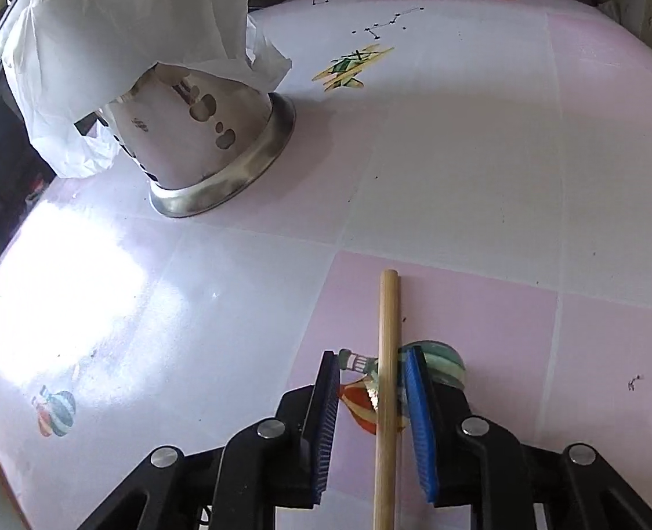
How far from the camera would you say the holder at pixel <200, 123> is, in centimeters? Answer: 17.5
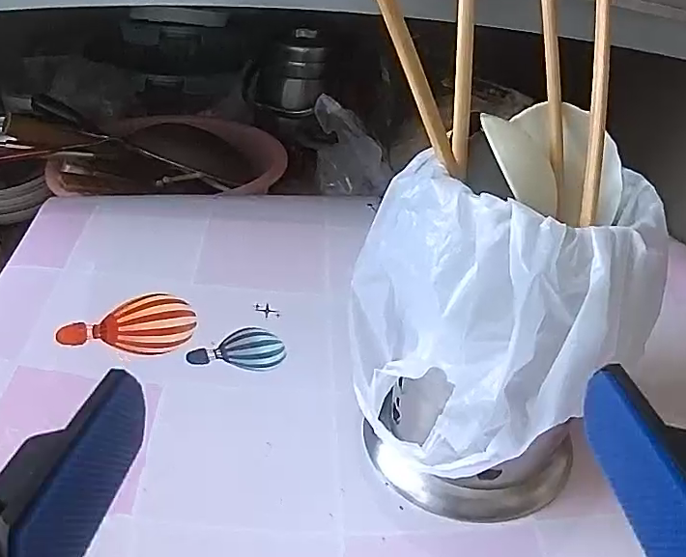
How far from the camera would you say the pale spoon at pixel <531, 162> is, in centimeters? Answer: 24.1
